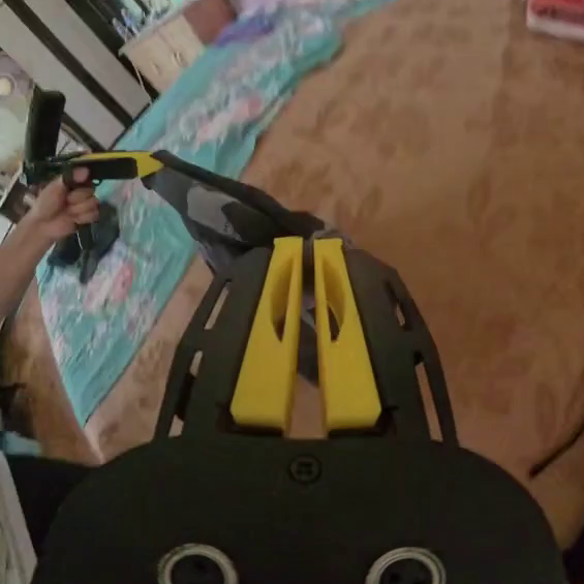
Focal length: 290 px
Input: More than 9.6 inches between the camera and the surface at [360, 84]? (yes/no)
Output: Yes.
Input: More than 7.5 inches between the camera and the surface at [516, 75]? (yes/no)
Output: Yes.
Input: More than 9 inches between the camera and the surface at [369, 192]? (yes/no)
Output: Yes.
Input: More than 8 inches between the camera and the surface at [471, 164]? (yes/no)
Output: Yes.
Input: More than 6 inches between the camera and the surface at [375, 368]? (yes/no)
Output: No.
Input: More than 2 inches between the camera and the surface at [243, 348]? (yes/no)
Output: Yes.
